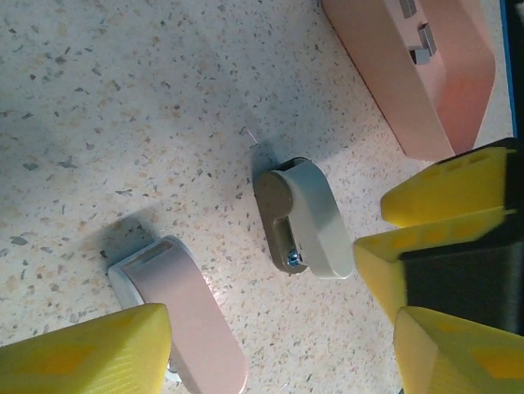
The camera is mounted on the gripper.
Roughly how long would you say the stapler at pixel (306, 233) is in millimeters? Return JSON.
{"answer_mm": 63}

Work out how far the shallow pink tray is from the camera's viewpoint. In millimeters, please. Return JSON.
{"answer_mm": 249}

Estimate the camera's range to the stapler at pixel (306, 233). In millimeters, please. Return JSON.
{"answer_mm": 186}

